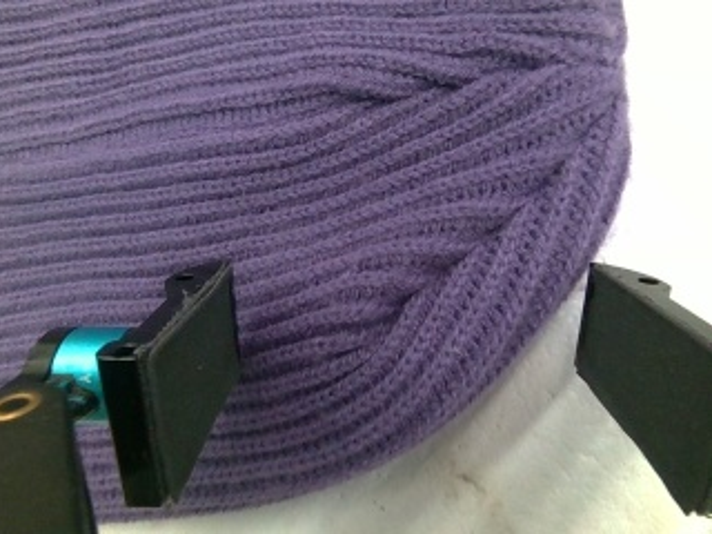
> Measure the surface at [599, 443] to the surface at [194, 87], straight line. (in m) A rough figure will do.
Roughly 0.13 m.
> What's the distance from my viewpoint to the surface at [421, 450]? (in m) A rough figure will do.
Roughly 0.12 m.
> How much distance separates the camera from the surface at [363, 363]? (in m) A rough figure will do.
Roughly 0.09 m.
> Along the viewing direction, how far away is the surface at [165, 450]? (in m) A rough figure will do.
Roughly 0.07 m.
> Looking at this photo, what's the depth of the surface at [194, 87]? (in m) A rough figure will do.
Roughly 0.12 m.
